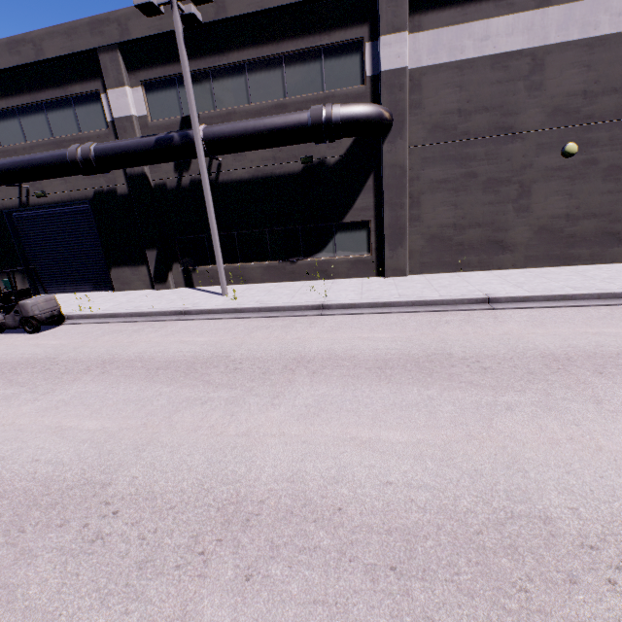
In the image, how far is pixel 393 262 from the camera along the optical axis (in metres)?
13.0

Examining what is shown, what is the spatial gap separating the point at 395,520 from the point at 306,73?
14.1m

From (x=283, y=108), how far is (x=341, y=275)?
699cm

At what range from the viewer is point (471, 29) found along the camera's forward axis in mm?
10508

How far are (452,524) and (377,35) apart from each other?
562 inches

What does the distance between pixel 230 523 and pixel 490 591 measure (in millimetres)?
2434

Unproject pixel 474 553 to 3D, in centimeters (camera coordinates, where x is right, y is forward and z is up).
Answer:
(148, 280, -219)

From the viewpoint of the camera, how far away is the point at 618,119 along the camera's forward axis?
34.7ft

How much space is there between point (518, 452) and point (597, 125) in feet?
42.3

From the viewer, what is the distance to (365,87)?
453 inches

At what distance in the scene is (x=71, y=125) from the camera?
1390cm

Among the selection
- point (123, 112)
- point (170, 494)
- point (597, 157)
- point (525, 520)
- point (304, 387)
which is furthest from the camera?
point (123, 112)

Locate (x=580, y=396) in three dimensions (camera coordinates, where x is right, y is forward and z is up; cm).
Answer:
(418, 482, -132)

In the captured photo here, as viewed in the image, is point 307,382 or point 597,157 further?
point 597,157

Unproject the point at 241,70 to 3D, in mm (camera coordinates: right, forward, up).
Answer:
(-2709, 12125, 9378)

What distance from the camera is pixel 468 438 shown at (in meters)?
4.16

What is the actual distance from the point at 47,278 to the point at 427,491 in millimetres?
20764

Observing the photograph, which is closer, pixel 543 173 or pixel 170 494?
pixel 170 494

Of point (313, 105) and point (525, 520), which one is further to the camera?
point (313, 105)

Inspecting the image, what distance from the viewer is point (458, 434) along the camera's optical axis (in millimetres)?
4254

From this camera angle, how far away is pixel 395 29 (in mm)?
10664

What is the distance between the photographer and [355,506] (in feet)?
11.0

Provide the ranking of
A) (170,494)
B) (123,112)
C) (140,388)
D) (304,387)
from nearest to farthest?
(170,494) → (304,387) → (140,388) → (123,112)
